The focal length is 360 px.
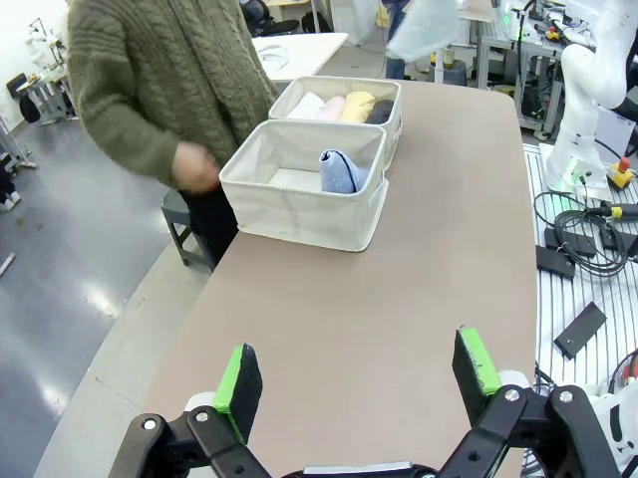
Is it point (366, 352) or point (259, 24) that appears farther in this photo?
point (259, 24)

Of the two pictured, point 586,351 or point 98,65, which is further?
point 586,351

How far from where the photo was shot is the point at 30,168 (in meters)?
3.118

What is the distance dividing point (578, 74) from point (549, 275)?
535 millimetres

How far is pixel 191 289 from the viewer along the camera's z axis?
5.737 feet

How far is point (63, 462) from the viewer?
45.76 inches

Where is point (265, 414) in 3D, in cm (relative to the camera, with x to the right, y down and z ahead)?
(-7.6, 25.5, 49.2)

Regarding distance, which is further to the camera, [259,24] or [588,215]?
[259,24]

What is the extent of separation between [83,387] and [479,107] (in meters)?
2.052

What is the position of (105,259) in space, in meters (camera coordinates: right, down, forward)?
(-1.329, 0.104, 2.003)

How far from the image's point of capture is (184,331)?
600mm

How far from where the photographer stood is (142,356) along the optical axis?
1.524 meters

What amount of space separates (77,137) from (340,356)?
164.28 inches

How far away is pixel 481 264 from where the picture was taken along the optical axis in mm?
609

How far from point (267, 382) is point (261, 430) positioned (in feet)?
0.252

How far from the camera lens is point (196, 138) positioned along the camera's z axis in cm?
71.9

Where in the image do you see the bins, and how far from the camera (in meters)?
(300, 209), 0.627 meters

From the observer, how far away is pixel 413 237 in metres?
0.671
